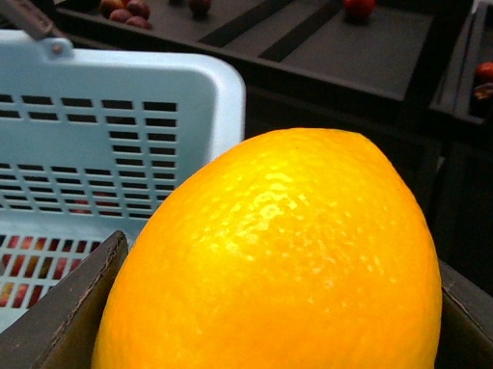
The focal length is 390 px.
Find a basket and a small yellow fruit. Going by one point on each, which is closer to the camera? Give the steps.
Basket: pixel (53, 145), depth ~ 30.7 cm
Small yellow fruit: pixel (285, 270), depth ~ 6.1 cm
Depths: 6.1 < 30.7
Closer to the camera: small yellow fruit
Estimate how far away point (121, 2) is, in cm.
126.9
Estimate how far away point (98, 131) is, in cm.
29.5
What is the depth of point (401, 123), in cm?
74.4
